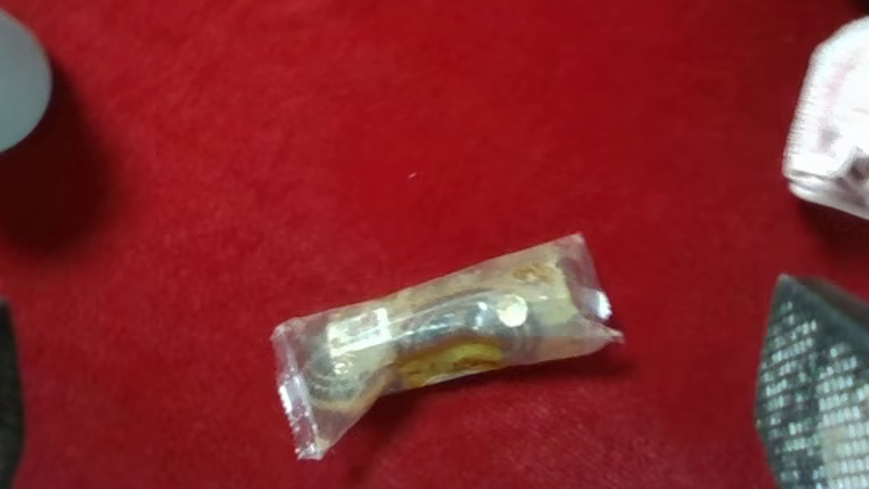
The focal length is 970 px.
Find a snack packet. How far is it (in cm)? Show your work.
Pixel: (527, 306)
Edge pixels: (280, 398), (596, 275)
Size in pixels = √((596 − 280)² + (398 − 275)²) = 339 px
True size ≈ 13.8 cm
Distance = focal length × true size ÷ size in pixels = 970 × 13.8 ÷ 339 = 39.5 cm
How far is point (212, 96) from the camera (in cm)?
44.7
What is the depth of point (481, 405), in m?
0.41
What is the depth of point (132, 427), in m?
0.42
